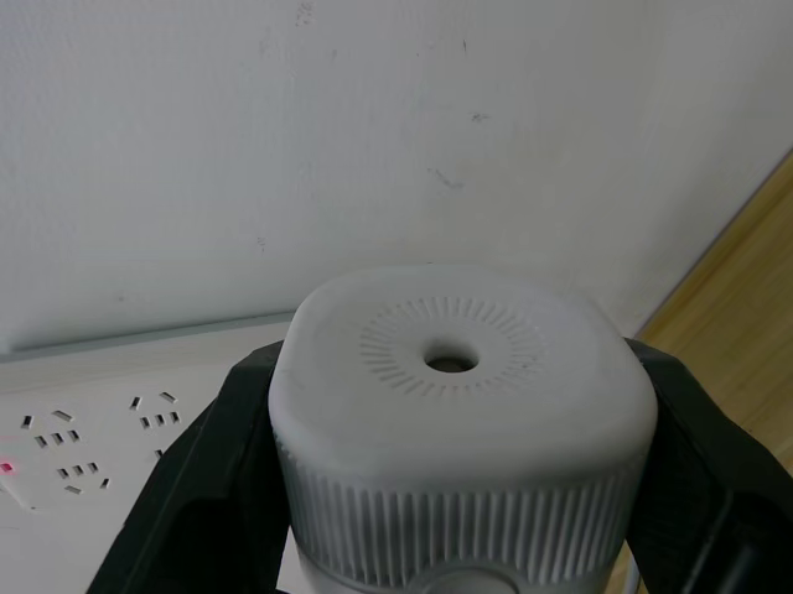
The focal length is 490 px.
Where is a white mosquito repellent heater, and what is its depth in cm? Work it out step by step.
Location: (464, 411)
Edge pixels: (274, 429), (653, 429)
Span in pixels = 653 − 274 = 379 px
Actual span ≈ 5.1 cm
Depth = focal length × actual span / span in pixels = 490 × 5.1 / 379 = 6.6 cm
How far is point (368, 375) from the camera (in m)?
0.070
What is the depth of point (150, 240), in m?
0.171
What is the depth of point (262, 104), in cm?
15.4
